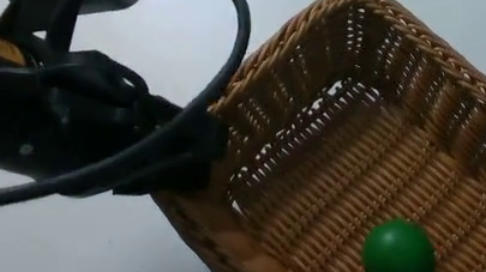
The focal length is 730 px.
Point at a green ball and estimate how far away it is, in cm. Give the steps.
Position in the image: (399, 251)
Opposite edges: (363, 258), (435, 258)
Size in the image = 435 - 363 = 72 px
Physical size: about 4.3 cm
Depth = focal length * physical size / size in the image = 730 * 4.3 / 72 = 43.6 cm
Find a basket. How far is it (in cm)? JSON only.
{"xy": [364, 125], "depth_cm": 51.3}
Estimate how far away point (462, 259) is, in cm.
46.6
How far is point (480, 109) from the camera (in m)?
0.456
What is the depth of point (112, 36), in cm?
56.9
